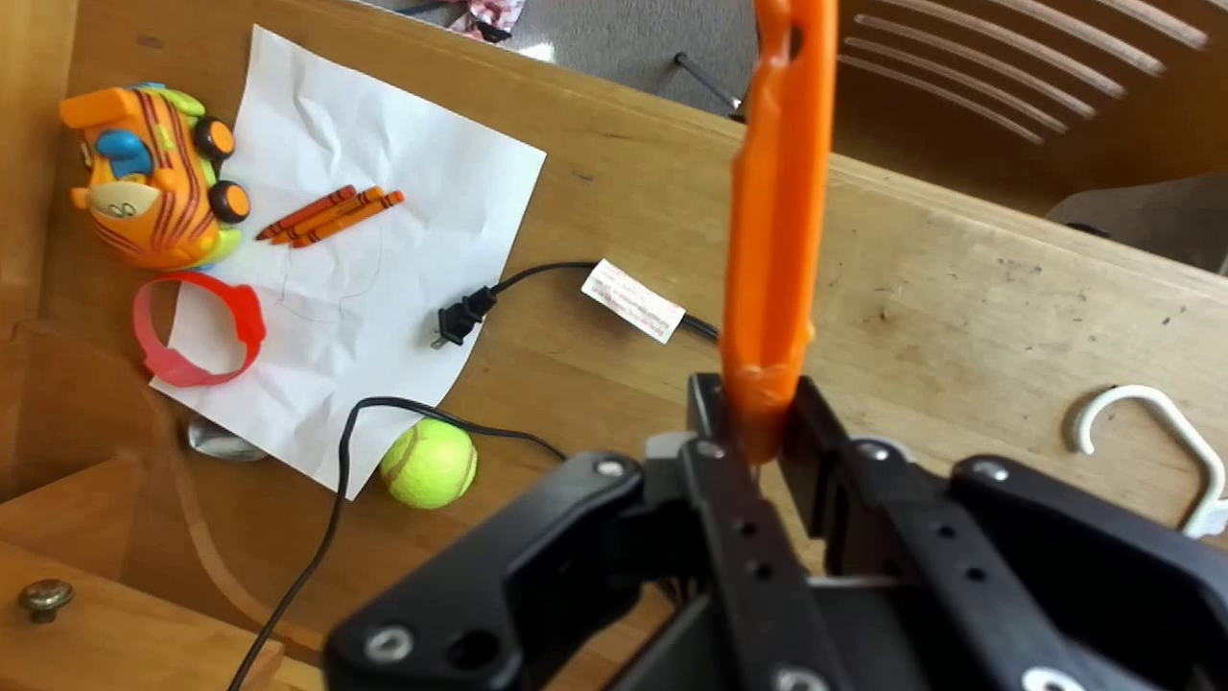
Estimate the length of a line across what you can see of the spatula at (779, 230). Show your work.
Actual span ≈ 1.7 cm
Opposite edges: (731, 226), (820, 235)
Span in the image = √((820 - 731)² + (235 - 226)²) = 89 px
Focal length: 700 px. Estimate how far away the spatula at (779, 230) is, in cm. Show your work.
Distance = focal length · actual span / span in the image = 700 · 1.7 / 89 = 13.4 cm
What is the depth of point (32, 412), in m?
0.535
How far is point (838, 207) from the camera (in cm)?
45.6
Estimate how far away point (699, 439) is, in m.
0.132
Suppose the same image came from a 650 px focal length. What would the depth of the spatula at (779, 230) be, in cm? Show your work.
Distance = focal length · actual span / span in the image = 650 · 1.7 / 89 = 12.4 cm
